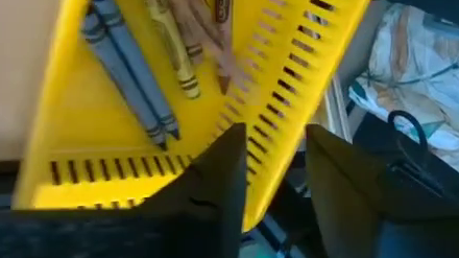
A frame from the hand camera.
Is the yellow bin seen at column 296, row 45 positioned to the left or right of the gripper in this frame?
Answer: right
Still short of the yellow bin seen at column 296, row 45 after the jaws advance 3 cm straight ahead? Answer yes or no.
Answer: yes
